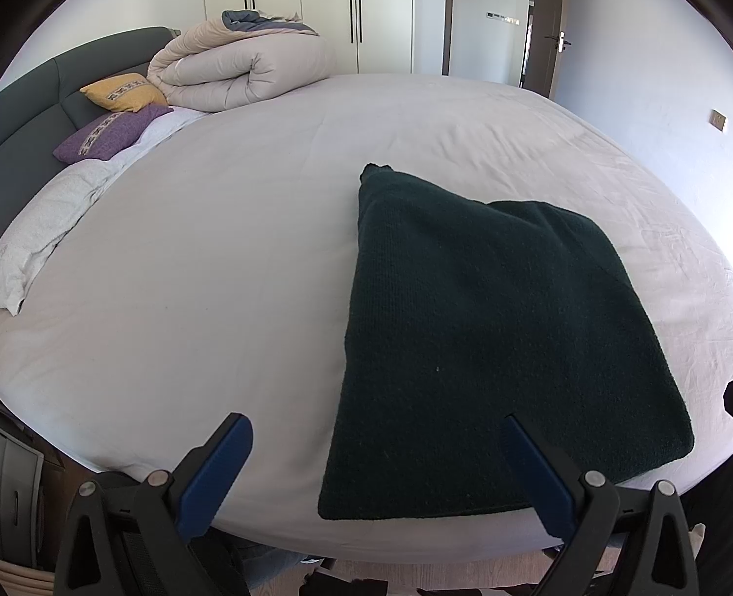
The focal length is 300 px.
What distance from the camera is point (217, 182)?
0.44 metres

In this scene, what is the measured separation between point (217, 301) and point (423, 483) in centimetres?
22.9

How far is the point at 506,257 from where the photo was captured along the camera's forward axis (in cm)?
19.9

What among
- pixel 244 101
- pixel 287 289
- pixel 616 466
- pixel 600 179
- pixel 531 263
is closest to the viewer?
pixel 616 466

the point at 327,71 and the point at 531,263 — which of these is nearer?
the point at 531,263

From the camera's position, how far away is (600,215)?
32.3 centimetres

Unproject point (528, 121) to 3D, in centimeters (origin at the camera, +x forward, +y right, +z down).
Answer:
(61.5, 42.0, -48.1)

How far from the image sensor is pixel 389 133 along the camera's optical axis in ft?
1.67

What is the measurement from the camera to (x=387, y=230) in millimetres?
224

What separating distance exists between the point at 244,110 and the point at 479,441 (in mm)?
1145

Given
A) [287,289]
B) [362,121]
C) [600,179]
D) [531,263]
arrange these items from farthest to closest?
1. [362,121]
2. [600,179]
3. [287,289]
4. [531,263]

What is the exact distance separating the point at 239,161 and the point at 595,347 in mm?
588

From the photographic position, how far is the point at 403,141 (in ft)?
1.56

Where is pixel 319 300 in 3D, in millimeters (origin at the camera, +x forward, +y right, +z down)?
(243, -38, 2)

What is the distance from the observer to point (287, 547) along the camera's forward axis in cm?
13.6

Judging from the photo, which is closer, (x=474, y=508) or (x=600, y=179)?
(x=474, y=508)

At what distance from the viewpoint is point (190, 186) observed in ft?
1.48

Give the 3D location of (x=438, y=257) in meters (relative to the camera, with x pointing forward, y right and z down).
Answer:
(0.204, 0.050, -0.029)

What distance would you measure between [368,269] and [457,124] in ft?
1.77

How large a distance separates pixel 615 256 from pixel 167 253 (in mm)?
479

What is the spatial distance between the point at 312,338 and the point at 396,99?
2.632 feet

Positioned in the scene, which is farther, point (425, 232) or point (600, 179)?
point (600, 179)

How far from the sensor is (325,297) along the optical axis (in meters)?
0.24
